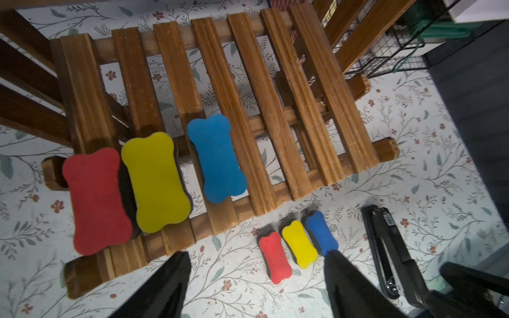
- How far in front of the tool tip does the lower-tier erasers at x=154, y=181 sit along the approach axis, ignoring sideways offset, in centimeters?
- Roughly 5.4 cm ahead of the tips.
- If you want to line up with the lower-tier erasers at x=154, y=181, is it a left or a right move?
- The lower-tier erasers at x=154, y=181? left.
